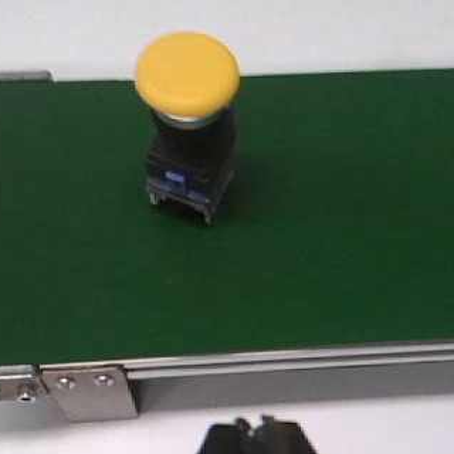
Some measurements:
the yellow button est. width (metres) = 0.04
